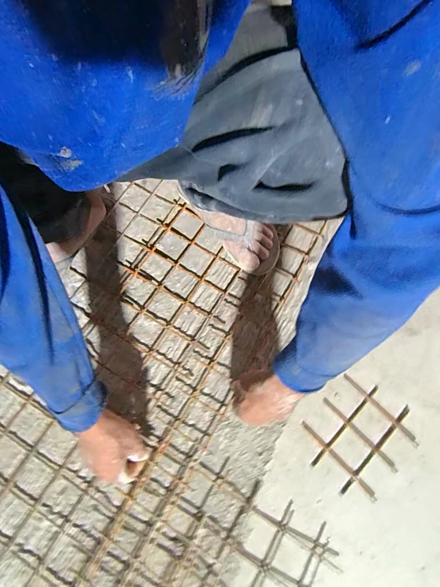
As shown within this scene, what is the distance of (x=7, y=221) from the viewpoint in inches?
10.76

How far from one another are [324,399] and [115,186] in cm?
58.1

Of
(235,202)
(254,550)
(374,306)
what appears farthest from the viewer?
(254,550)

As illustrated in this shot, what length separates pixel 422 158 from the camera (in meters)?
0.153

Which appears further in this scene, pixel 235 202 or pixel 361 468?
pixel 361 468

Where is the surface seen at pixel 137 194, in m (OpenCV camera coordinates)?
(-0.174, -0.208, 0.642)

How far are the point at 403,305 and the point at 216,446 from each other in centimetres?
38.4

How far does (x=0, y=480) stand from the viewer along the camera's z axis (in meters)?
0.470

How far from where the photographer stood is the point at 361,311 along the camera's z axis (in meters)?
0.247

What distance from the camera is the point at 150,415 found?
1.660ft

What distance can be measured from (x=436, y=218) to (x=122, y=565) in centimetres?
57.2

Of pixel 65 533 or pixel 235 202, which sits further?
pixel 65 533

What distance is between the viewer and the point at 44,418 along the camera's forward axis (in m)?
0.498

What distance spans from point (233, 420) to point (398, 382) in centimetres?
28.4

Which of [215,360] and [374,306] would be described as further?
[215,360]

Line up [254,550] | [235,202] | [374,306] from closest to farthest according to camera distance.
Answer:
[374,306]
[235,202]
[254,550]

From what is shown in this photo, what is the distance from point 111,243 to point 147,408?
0.321 meters

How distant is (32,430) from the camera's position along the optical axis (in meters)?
0.492

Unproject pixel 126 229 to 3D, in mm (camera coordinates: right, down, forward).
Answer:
(-189, -130, 614)

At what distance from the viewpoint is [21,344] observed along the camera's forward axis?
11.94 inches

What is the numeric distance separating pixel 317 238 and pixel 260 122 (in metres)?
0.429

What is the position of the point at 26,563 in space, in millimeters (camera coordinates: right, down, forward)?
(-276, 385, 434)

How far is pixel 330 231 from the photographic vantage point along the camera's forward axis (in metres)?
0.613
